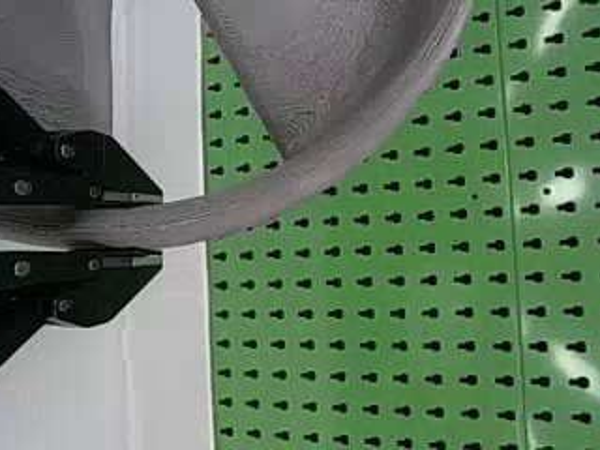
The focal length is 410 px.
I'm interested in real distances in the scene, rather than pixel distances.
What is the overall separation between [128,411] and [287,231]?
340mm

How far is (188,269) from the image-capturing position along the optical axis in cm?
66.6

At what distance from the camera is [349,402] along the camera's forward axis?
636 millimetres

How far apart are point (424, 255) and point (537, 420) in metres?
0.284

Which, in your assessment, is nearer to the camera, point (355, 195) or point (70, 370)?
point (70, 370)

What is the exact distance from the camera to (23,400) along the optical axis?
0.398m

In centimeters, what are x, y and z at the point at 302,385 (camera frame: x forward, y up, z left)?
(66.0, -26.3, -0.5)

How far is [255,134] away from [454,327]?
17.75 inches

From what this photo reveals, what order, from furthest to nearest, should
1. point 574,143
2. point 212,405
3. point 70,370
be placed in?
point 212,405, point 574,143, point 70,370

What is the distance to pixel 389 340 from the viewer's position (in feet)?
2.046

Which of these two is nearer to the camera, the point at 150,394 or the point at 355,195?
the point at 150,394

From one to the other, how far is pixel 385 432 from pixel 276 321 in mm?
243

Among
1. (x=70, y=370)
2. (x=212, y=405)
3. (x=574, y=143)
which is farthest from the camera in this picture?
(x=212, y=405)

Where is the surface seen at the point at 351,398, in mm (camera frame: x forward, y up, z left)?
(636, -276, -83)

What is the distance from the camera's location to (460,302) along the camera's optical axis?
1.952ft

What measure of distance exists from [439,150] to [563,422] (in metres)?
0.432

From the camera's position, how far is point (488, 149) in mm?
594

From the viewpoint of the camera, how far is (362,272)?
2.101 feet

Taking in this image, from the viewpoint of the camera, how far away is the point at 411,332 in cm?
61.4

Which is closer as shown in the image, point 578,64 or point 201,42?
point 578,64

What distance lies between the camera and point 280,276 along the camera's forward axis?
680mm

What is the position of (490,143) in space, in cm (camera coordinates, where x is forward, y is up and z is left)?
(59.5, 12.3, -28.8)

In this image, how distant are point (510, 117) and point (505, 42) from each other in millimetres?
116
